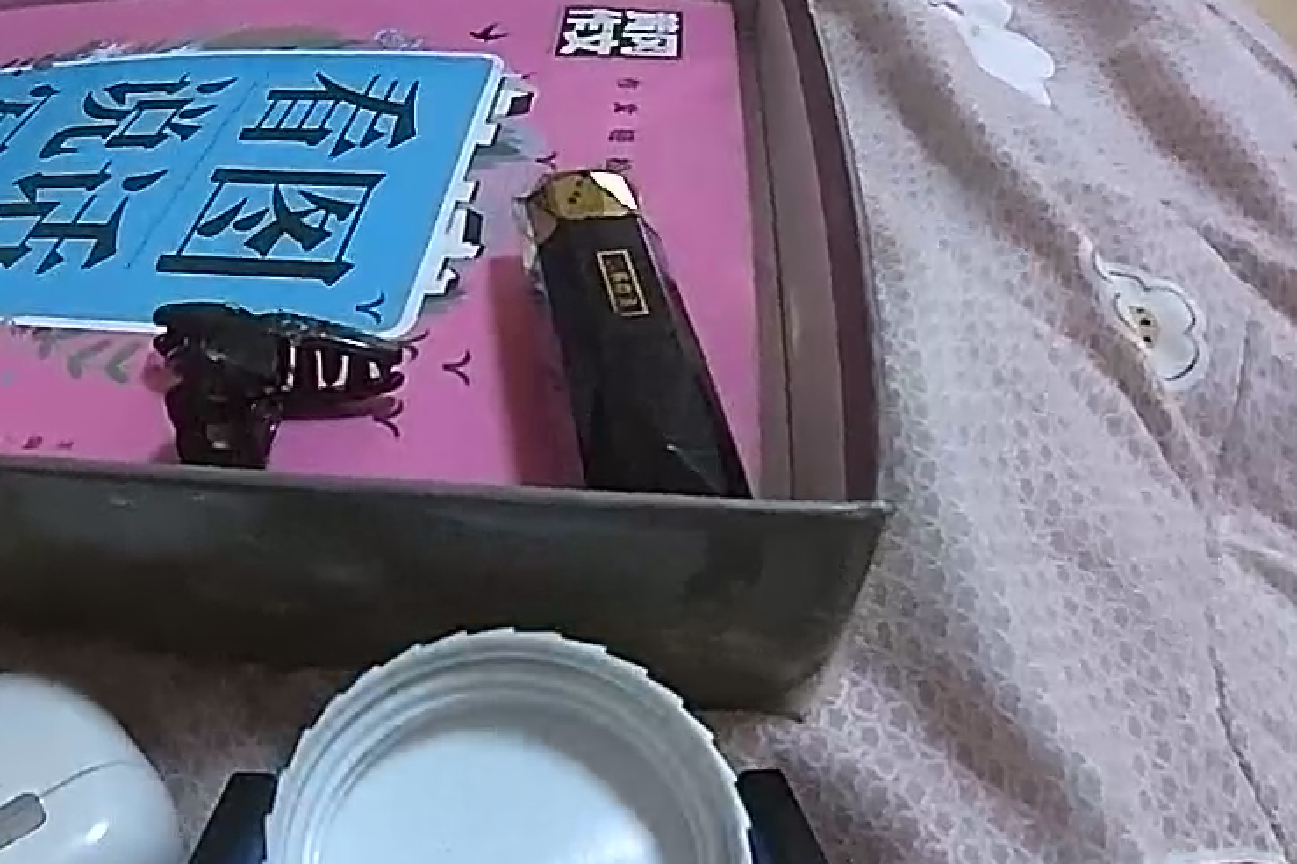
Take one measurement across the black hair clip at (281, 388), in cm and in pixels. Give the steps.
Physical size ~ 3.4 cm
Edges: (173, 381), (390, 396)
Apparent size = sqrt((390 - 173)**2 + (396 - 381)**2) = 218 px
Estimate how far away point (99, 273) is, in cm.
19.5
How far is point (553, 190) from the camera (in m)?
0.17
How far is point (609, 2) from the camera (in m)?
0.27
